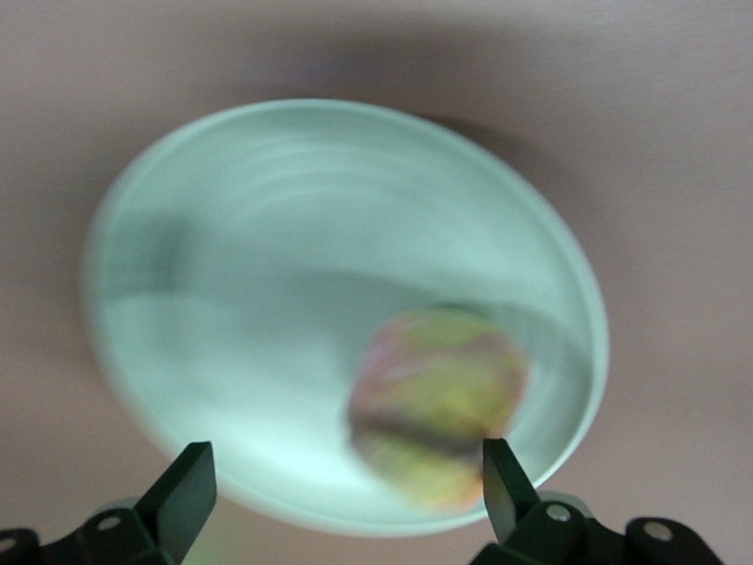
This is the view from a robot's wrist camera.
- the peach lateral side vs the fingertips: right
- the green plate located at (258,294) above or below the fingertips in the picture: above
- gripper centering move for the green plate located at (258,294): left 46 mm, up 48 mm
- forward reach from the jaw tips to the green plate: 58 mm
